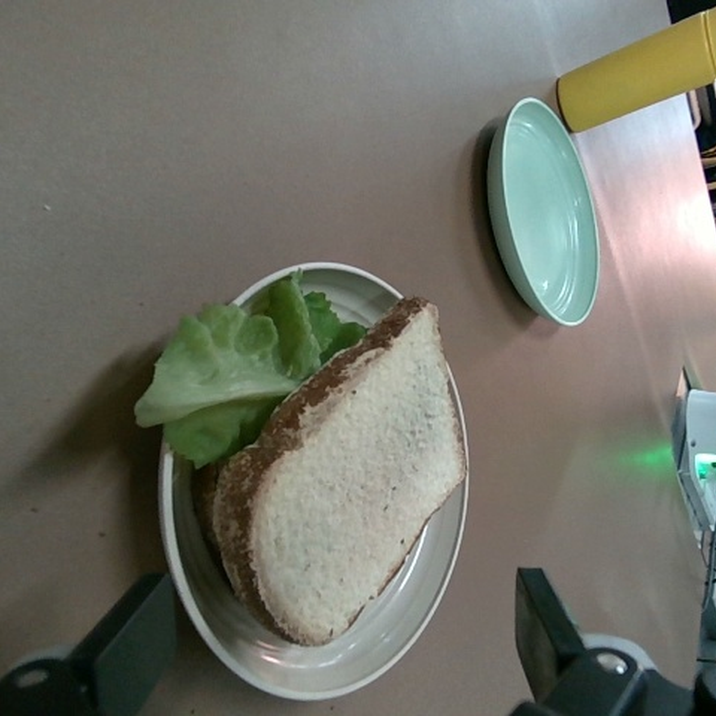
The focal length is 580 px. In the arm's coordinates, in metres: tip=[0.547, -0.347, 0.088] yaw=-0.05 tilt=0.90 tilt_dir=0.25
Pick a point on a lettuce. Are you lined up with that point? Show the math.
Lettuce: pixel (233, 361)
Spot straight below the gripper: (228, 560)
Gap right in the picture ≈ 0.003 m
Gap up in the picture ≈ 0.070 m
Picture right, in the arm's axes = (cos(yaw), sin(yaw)) = (cos(-0.05), sin(-0.05)) = (0.999, -0.050)
Picture up, in the arm's axes = (-sin(yaw), cos(yaw)) = (0.050, 0.999)
Move = gap right * picture right + gap up * picture up = 0.003 * (0.999, -0.050) + 0.070 * (0.050, 0.999) = (0.006, 0.070) m
New position = tip + move = (0.547, -0.347) + (0.006, 0.070) = (0.553, -0.277) m
Distance to move = sqrt(0.006^2 + 0.070^2) = 0.070 m
Lined up (within 0.02 m)? 0.070 >= 0.02, so no
